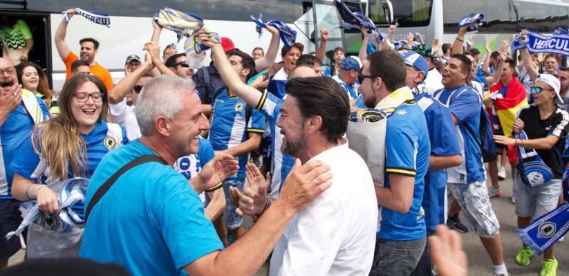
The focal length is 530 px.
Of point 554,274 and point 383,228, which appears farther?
point 554,274

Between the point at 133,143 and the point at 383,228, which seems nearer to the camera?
the point at 133,143

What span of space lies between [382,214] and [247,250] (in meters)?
1.46

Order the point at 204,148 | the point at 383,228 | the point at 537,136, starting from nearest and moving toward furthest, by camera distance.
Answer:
1. the point at 383,228
2. the point at 204,148
3. the point at 537,136

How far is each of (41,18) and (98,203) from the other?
314 inches

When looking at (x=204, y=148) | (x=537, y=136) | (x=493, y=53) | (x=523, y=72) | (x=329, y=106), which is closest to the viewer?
(x=329, y=106)

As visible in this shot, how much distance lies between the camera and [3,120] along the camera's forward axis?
3.79m

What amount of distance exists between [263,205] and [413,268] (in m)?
1.18

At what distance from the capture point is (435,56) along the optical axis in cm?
1009

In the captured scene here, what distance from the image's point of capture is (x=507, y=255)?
18.3ft

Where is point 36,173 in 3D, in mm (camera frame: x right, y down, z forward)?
(-1459, 208, 3120)

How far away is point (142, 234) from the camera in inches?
71.8

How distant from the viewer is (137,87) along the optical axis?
5.76 metres

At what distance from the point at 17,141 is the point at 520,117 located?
15.6 ft

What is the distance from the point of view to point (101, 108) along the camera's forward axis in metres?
3.39

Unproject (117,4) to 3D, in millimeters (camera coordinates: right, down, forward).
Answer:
(-2978, -2375, 9432)

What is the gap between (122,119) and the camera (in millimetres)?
4903

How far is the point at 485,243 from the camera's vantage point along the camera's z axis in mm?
4630

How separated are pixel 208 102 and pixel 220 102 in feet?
4.42

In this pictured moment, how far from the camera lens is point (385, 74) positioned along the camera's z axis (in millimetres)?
3221

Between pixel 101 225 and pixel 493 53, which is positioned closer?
pixel 101 225

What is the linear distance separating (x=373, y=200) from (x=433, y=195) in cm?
163

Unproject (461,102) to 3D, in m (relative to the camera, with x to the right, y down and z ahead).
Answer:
(1.60, -0.32, 4.80)
